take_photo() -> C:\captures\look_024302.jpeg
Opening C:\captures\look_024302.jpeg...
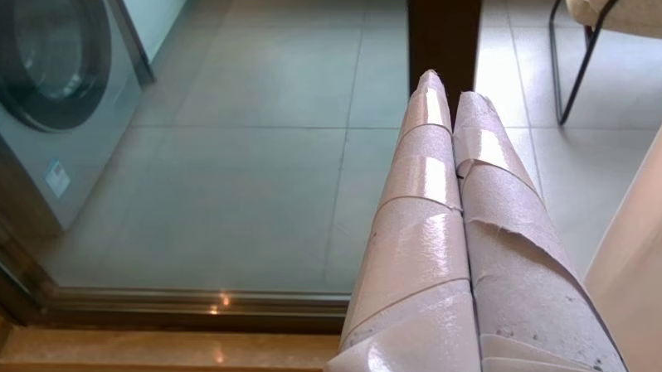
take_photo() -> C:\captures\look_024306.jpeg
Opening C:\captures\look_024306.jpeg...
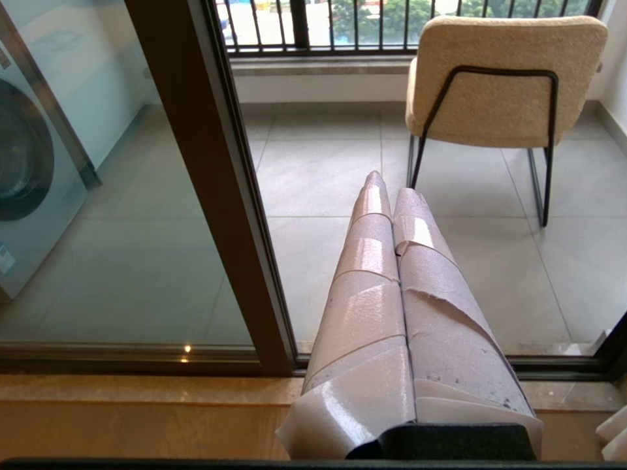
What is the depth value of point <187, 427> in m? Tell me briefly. Roughly 1.22 m from the viewpoint.
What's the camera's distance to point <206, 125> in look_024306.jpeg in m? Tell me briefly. Estimated at 0.70 m.
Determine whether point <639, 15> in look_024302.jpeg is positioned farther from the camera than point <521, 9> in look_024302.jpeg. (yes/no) no
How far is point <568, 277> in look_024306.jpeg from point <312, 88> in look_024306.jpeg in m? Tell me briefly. Just about 1.59 m.
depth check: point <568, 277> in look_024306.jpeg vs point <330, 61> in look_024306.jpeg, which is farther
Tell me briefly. Point <330, 61> in look_024306.jpeg is the farther one.
